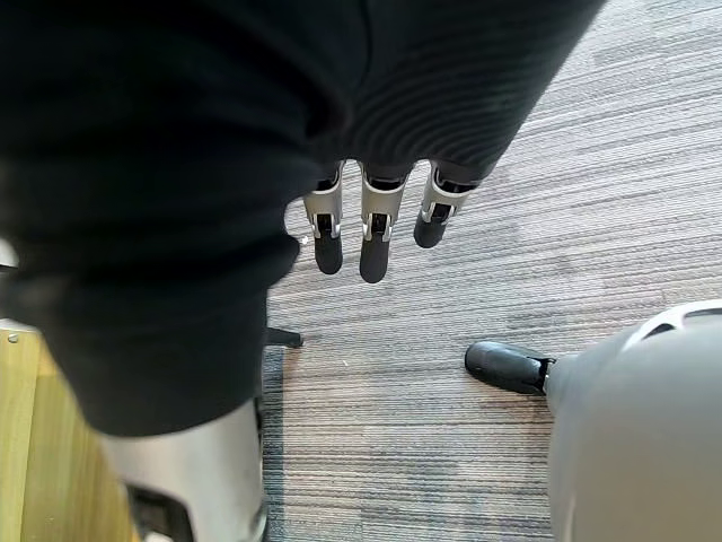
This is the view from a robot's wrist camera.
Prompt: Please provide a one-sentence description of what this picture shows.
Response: The picture shows a close view of robotic parts, including a black-covered section with metallic and black fingers and a pale grey rounded part with a black tip, above a grey streaked floor, with a yellowish wooden surface at the lower left.

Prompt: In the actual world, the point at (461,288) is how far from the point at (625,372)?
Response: 43.9 centimetres

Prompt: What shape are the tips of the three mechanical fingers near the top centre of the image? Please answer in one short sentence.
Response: The fingertips are elongated with rounded ends.

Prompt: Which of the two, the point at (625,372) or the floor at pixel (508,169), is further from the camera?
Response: The floor at pixel (508,169)

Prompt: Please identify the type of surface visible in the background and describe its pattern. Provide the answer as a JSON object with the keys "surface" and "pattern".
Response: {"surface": "carpeted floor", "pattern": "streaked grey lines"}

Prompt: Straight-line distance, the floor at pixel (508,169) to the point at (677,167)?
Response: 23.6 centimetres

